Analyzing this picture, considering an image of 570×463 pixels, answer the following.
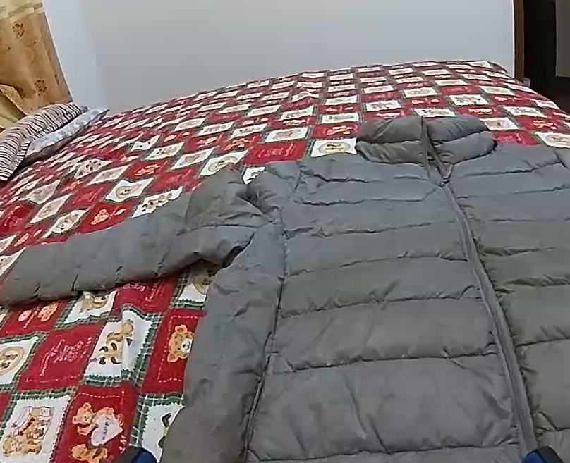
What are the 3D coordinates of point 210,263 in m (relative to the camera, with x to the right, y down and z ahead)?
(-0.080, 0.032, 0.462)

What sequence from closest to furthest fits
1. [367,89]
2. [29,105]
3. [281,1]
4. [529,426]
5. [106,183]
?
[529,426]
[106,183]
[367,89]
[29,105]
[281,1]

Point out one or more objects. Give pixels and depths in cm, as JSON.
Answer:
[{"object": "bed", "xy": [2, 404], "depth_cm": 33.0}]

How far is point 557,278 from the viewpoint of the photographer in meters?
0.30

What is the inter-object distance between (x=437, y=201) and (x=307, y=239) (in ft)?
0.49

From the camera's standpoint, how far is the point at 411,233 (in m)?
0.41

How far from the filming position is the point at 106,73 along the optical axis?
2.49 meters

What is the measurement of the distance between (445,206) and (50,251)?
1.725 ft

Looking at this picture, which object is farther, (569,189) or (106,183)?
(106,183)

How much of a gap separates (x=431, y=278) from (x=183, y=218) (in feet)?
1.01

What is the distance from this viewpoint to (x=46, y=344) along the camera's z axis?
15.95 inches

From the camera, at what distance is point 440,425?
9.07 inches

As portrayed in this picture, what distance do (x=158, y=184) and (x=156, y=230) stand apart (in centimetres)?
26.7

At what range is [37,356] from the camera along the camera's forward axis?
0.39m

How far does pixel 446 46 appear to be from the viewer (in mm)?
2234

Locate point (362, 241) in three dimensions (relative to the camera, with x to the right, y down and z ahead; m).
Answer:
(0.075, 0.009, 0.414)

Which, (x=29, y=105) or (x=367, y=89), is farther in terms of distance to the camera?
(x=29, y=105)

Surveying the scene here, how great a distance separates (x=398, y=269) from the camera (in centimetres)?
35.7
